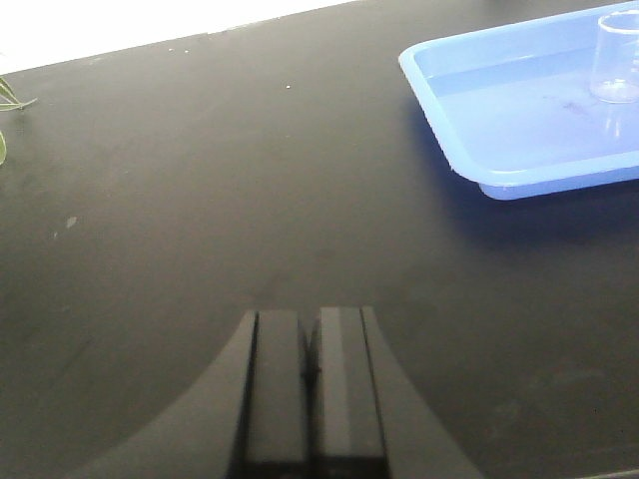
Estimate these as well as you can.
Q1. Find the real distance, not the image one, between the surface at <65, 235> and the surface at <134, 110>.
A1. about 23.6 centimeters

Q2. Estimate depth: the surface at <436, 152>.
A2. about 39.0 centimeters

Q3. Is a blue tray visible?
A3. yes

